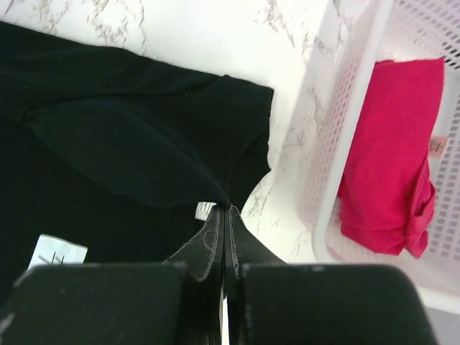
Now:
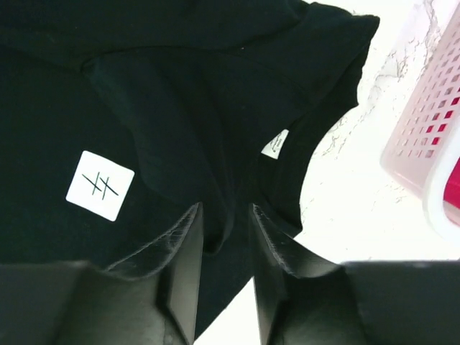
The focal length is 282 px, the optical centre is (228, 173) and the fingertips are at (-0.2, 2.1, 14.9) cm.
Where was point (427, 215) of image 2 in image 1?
[313, 249]
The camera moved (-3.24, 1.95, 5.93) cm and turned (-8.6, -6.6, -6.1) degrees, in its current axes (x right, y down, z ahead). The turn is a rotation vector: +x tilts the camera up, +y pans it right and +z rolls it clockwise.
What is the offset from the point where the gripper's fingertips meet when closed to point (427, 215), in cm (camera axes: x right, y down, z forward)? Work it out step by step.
Match in image 1: (313, 249)
Lens distortion: small
Without the rotation = (313, 249) rotated by (8.6, 6.6, 6.1) degrees = (340, 218)
Disparity in x = 340 − 427 = -87 px
Pixels from centre = 340 − 228 = 112 px
Depth = (focal length × move right − pixels from centre × move ahead) / disparity = (282 × (-3.24) − 112 × 5.93) / (-87) = (-913.68 − 664.16) / (-87) = -1577.84 / (-87) = 18.1 cm
Right of the camera ≈ 12.9 cm
Down from the camera ≈ 2.8 cm
From the fingertips = (right, down, depth) − fingertips = (12.9, 2.8, 18.1) − (-0.2, 2.1, 14.9) = (13.1, 0.7, 3.2) cm
Would the fingertips close on that exact spot? no
